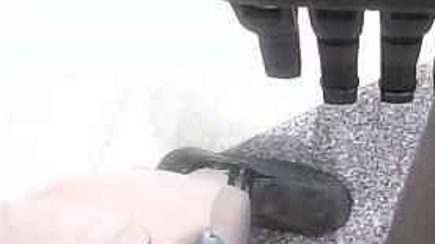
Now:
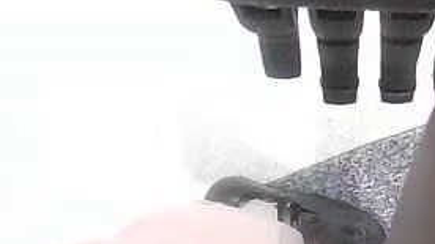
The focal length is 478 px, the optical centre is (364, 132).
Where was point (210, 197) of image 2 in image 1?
[160, 167]
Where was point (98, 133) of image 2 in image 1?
[38, 114]
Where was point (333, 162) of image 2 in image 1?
[289, 125]
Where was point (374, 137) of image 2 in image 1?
hidden
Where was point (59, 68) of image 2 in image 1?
out of view
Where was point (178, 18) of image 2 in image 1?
out of view
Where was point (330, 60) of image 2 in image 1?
on the gripper
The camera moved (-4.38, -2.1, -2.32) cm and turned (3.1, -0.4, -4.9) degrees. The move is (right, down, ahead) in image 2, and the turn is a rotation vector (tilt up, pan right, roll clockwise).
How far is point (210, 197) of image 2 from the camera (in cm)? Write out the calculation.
In image 1: (160, 167)
Lens distortion: small
With the camera's turn undone = (160, 167) rotated by (-3.1, 0.4, 4.9) degrees = (160, 175)
Disparity in x = 160 − 210 = -50 px
Pixels from centre = 160 − 364 = -204 px
Depth = (focal length × move right − pixels from centre × move ahead) / disparity = (478 × (-4.38) − (-204) × (-2.32)) / (-50) = (-2093.64 − 473.28) / (-50) = -2566.92 / (-50) = 51.3 cm
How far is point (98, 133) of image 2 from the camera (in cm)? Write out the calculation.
In image 1: (38, 114)
Lens distortion: small
With the camera's turn undone = (38, 114) rotated by (-3.1, 0.4, 4.9) degrees = (45, 112)
Disparity in x = 45 − 98 = -53 px
Pixels from centre = 45 − 364 = -319 px
Depth = (focal length × move right − pixels from centre × move ahead) / disparity = (478 × (-4.38) − (-319) × (-2.32)) / (-53) = (-2093.64 − 740.08) / (-53) = -2833.72 / (-53) = 53.5 cm
